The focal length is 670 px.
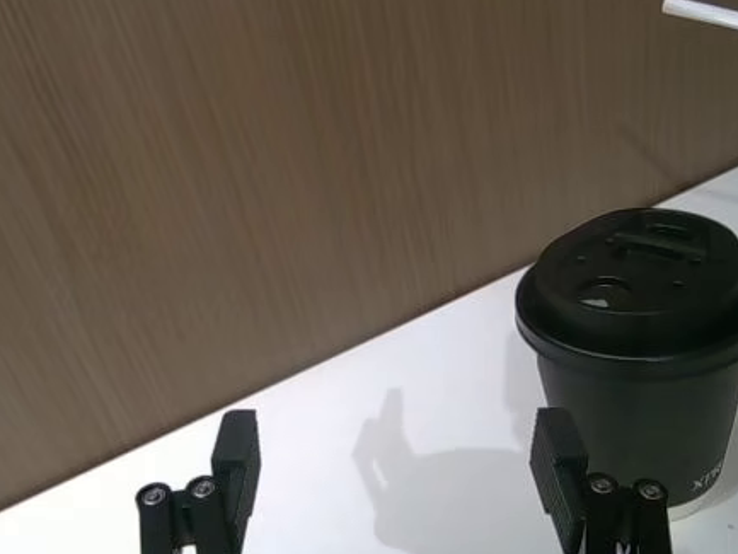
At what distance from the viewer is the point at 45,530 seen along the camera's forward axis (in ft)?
1.105

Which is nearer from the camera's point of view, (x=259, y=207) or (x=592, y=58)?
(x=259, y=207)

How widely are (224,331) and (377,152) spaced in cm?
13.6

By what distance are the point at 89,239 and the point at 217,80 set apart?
10.1 cm

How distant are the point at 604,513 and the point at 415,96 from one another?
0.937 feet

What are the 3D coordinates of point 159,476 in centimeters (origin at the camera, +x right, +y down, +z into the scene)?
(-11.2, 10.7, 35.5)

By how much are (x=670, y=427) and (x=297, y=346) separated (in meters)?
0.234

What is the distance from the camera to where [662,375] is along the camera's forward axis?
8.38 inches

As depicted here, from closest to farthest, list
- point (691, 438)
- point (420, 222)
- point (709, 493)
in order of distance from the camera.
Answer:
point (691, 438)
point (709, 493)
point (420, 222)

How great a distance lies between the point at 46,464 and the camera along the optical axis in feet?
1.198

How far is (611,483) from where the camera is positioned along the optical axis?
0.156m

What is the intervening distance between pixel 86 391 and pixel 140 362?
1.26 inches

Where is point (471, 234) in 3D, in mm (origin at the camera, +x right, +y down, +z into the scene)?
(67, -28, 441)

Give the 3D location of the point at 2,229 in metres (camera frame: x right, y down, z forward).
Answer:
(-0.172, -0.022, 0.314)

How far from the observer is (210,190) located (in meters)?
0.353

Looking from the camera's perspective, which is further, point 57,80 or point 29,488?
point 29,488

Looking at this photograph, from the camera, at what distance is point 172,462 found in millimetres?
363

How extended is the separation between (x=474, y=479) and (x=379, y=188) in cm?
17.6

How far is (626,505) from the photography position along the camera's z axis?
5.95 inches

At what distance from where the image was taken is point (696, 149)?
51.0 centimetres

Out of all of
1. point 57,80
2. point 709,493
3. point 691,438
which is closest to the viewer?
point 691,438

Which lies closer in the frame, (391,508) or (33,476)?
(391,508)

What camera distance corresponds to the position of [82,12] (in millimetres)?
298
